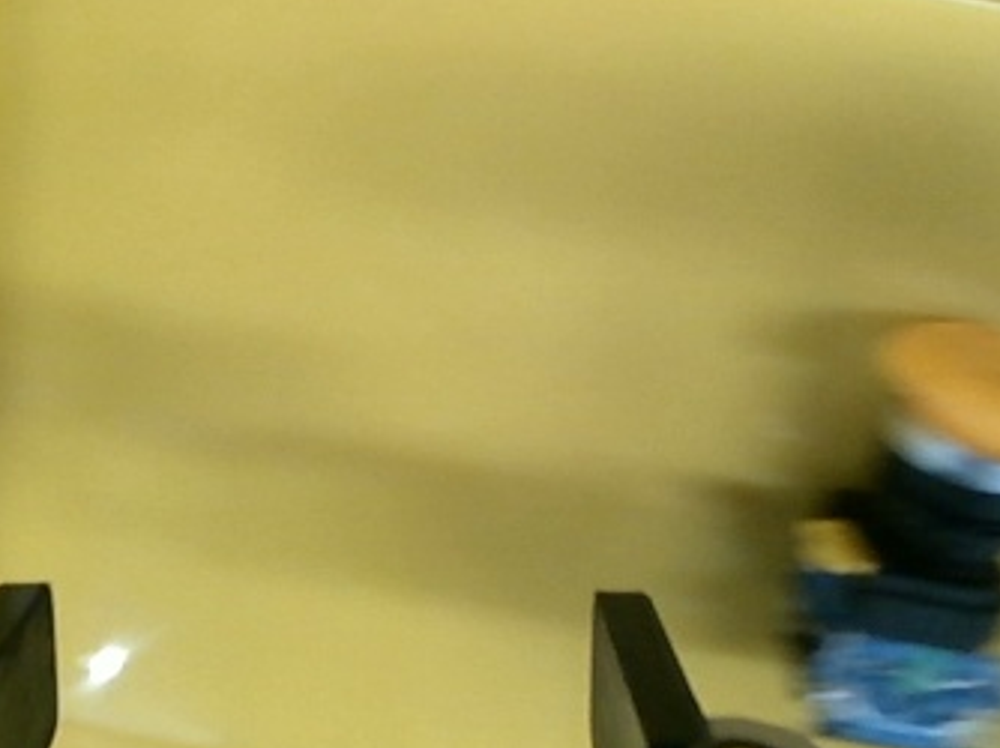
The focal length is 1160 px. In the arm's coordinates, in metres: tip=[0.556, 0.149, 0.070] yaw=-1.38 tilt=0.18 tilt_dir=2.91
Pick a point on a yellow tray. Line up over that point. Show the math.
Yellow tray: at (378, 169)
Going straight down, the gripper lands at: (377, 411)
Gap right in the picture ≈ 0.002 m
Gap up in the picture ≈ 0.052 m
Picture right, in the arm's axes = (cos(yaw), sin(yaw)) = (cos(-1.38), sin(-1.38)) = (0.190, -0.982)
Picture up, in the arm's axes = (-sin(yaw), cos(yaw)) = (0.982, 0.190)
Move = gap right × picture right + gap up × picture up = 0.002 × (0.190, -0.982) + 0.052 × (0.982, 0.190) = (0.051, 0.008) m
New position = tip + move = (0.556, 0.149) + (0.051, 0.008) = (0.607, 0.157) m
Length of the move = √(0.051² + 0.008²) = 0.052 m
Already lined up (within 0.02 m)? 0.052 ≥ 0.02, so no
